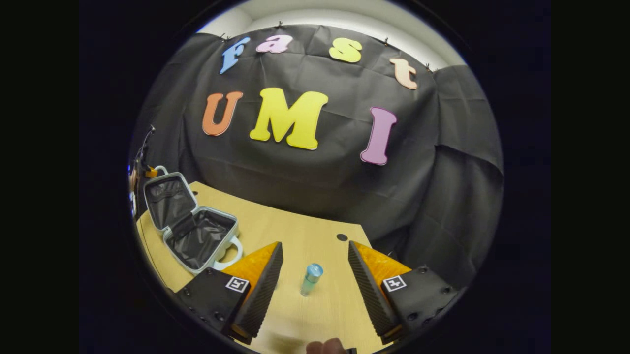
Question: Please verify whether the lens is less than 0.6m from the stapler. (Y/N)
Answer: stapler not found

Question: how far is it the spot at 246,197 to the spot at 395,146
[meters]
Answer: about 0.854m

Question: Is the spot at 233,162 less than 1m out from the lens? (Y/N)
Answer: Y

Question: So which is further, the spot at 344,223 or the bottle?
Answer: the spot at 344,223

